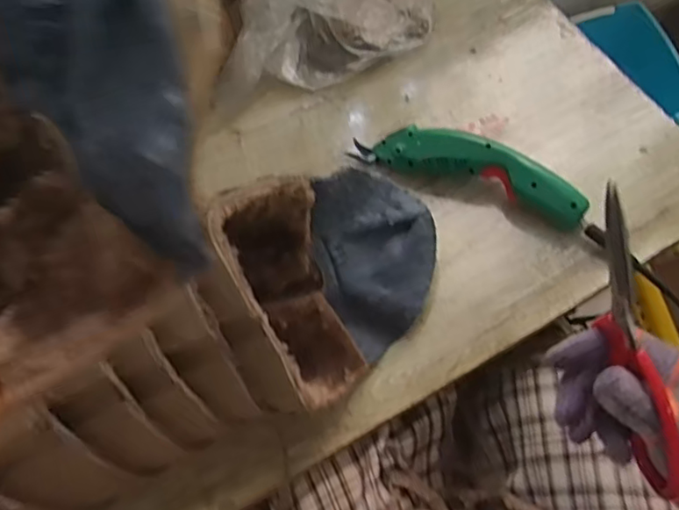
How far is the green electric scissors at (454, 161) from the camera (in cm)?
59.6
